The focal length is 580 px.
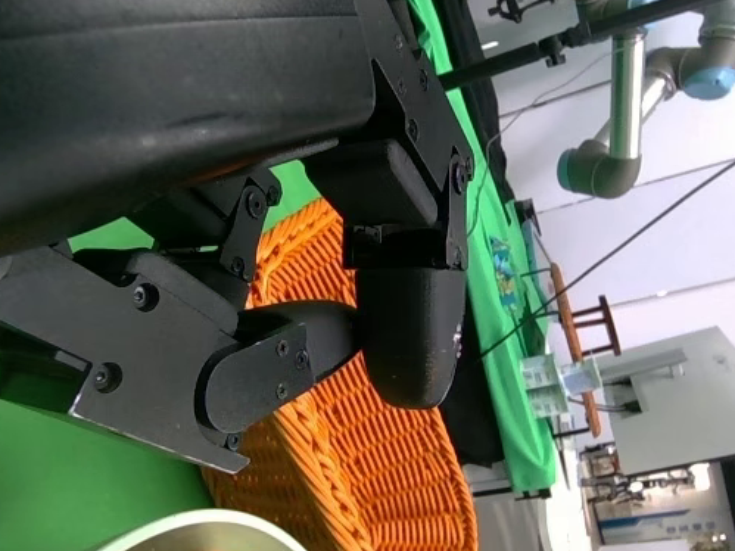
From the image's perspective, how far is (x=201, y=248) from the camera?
0.435ft

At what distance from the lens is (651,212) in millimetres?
1816

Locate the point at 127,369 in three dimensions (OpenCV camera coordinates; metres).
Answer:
(-0.035, 0.014, 0.087)

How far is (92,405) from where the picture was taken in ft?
0.268

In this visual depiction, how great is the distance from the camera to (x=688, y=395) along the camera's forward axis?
1279mm

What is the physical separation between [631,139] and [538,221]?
60.4 cm

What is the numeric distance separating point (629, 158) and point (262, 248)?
1281 mm

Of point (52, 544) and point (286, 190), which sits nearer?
point (52, 544)

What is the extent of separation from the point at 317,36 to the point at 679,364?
4.865 feet

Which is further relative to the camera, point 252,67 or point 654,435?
point 654,435

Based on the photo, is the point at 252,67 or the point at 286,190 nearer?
the point at 252,67

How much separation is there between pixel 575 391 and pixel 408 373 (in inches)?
34.20

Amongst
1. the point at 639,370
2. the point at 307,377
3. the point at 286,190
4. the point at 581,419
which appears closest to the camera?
the point at 307,377

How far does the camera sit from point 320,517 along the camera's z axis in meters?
0.246

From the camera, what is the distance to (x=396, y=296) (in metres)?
0.137

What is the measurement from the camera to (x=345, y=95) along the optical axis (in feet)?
0.299

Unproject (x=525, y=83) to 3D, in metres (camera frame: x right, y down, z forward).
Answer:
(0.469, -0.572, 1.714)

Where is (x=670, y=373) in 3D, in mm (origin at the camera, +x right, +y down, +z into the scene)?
(728, 235, 1357)

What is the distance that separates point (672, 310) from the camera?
1837 mm

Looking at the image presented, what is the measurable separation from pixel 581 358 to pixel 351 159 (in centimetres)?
95.2

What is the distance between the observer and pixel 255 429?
0.869ft

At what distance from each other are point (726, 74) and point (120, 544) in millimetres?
1631

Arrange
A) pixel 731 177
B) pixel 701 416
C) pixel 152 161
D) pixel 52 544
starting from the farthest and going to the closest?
pixel 731 177 → pixel 701 416 → pixel 52 544 → pixel 152 161
